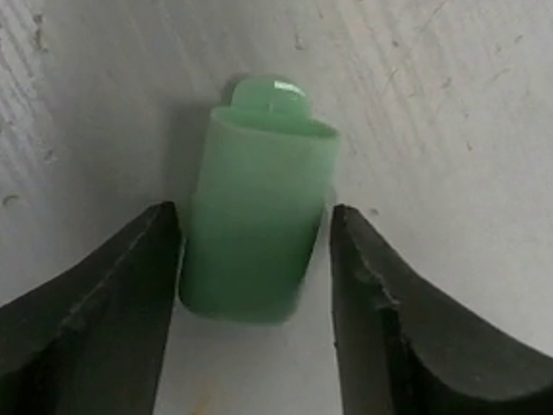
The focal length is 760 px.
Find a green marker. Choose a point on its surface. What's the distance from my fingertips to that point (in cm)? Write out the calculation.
Where the fingertips would meet: at (251, 221), depth ≈ 14.9 cm
Green marker: at (267, 164), depth ≈ 13.6 cm
Forward = object depth − fingertip depth = 13.6 − 14.9 = -1.3 cm
Right of the fingertips ≈ 0.4 cm
Down from the fingertips ≈ -1.2 cm
Straight-line distance = √(forward² + right² + down²) = √((-1.3)² + 0.4² + (-1.2)²) = 1.8 cm
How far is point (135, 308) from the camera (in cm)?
11.1
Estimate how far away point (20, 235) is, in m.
0.15
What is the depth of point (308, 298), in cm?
16.0
